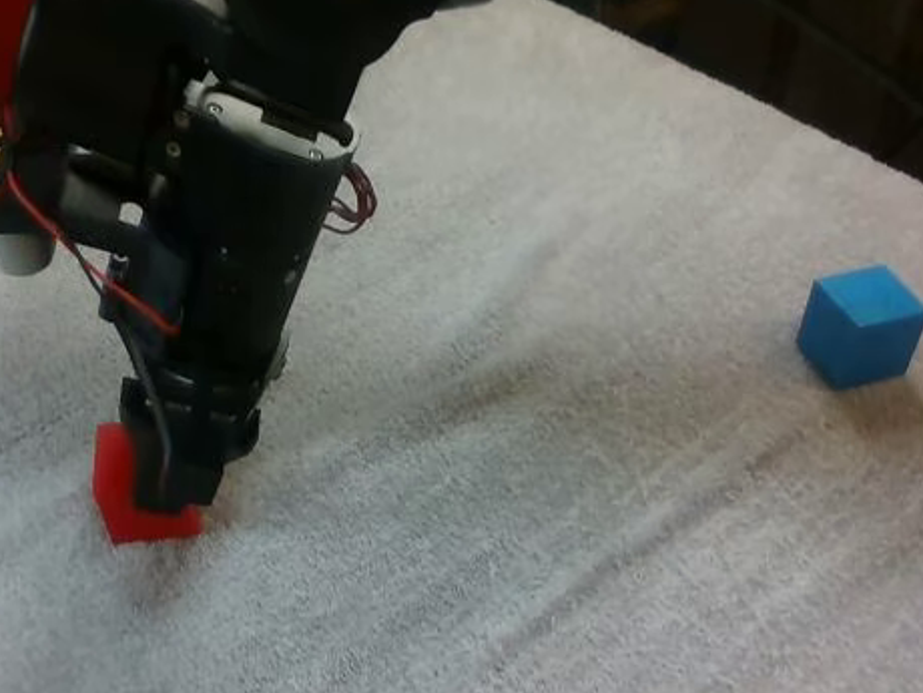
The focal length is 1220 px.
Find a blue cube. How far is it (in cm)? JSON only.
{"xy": [865, 322], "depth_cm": 56.7}
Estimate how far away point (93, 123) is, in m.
0.40
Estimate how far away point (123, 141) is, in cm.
40.4
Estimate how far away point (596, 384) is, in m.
0.60
